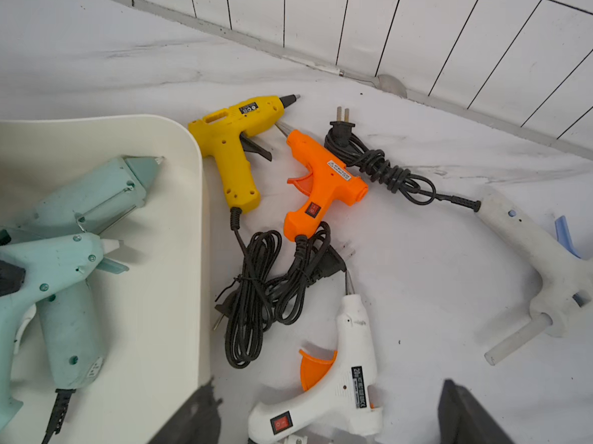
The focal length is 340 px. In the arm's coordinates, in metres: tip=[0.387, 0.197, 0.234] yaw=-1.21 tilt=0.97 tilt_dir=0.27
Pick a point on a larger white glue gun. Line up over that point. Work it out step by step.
Larger white glue gun: at (581, 282)
Spot straight below the gripper: (301, 407)
Offset right in the image ≈ 0.261 m
Offset up in the image ≈ 0.102 m
Image right, in the arm's axes = (cos(yaw), sin(yaw)) = (cos(-1.21), sin(-1.21)) = (0.353, -0.936)
Image up, in the arm's axes = (-sin(yaw), cos(yaw)) = (0.936, 0.353)
Move = offset right × image right + offset up × image up = 0.261 × (0.353, -0.936) + 0.102 × (0.936, 0.353) = (0.188, -0.208) m
Target = tip + move = (0.387, 0.197) + (0.188, -0.208) = (0.575, -0.011) m
Distance to move = √(0.188² + (-0.208)²) = 0.280 m
Already lined up (within 0.02 m)? 0.280 ≥ 0.02, so no
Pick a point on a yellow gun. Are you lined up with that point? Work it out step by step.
Yellow gun: at (226, 130)
Spot straight below the gripper: (301, 407)
Offset right in the image ≈ -0.095 m
Offset up in the image ≈ 0.241 m
Image right, in the arm's axes = (cos(yaw), sin(yaw)) = (cos(-1.21), sin(-1.21)) = (0.353, -0.936)
Image up, in the arm's axes = (-sin(yaw), cos(yaw)) = (0.936, 0.353)
Move = offset right × image right + offset up × image up = -0.095 × (0.353, -0.936) + 0.241 × (0.936, 0.353) = (0.192, 0.174) m
Target = tip + move = (0.387, 0.197) + (0.192, 0.174) = (0.579, 0.371) m
Distance to move = √(0.192² + 0.174²) = 0.259 m
Lined up (within 0.02 m)? 0.259 ≥ 0.02, so no
